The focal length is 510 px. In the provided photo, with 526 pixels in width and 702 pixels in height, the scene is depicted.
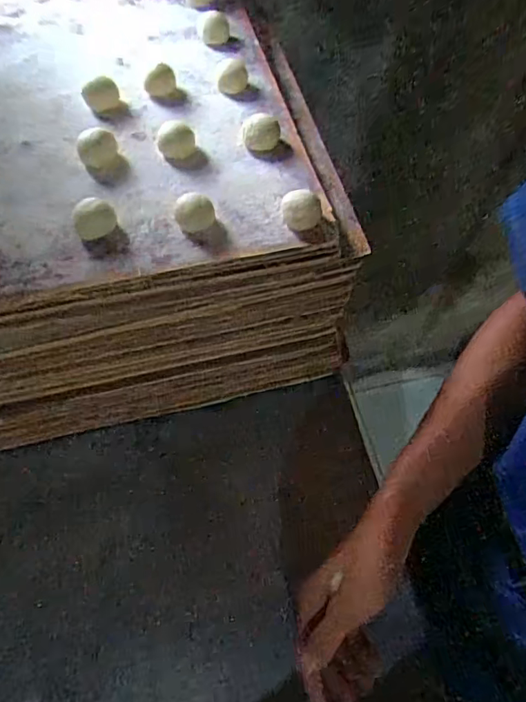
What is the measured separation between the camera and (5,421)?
19.80 inches

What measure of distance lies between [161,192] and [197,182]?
31 mm

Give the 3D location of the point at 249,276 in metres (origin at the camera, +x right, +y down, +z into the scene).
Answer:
(-0.011, -0.062, 0.424)

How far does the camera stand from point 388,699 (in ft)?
1.34

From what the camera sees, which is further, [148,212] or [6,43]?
[6,43]

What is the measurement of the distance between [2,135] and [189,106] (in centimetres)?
17.9

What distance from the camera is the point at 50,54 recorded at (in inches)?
22.22

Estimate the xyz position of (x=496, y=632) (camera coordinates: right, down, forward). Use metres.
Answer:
(0.186, 0.224, 0.404)

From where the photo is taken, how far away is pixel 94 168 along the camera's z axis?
45.2 centimetres

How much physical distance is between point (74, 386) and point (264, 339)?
0.19m

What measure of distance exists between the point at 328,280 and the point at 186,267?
135 mm

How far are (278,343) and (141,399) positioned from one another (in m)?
0.15

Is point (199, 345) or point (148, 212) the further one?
point (199, 345)

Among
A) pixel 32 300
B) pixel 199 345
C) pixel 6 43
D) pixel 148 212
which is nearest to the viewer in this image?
pixel 32 300

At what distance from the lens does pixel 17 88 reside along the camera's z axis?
20.76 inches

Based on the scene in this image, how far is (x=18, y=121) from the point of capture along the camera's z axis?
0.50m

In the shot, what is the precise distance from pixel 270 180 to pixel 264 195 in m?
0.02

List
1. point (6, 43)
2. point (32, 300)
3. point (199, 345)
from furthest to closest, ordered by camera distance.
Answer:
1. point (6, 43)
2. point (199, 345)
3. point (32, 300)

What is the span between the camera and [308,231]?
420 millimetres

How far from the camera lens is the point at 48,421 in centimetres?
52.1

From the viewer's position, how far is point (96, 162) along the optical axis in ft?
1.48

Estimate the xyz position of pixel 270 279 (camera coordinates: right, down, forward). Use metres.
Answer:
(0.006, -0.060, 0.437)
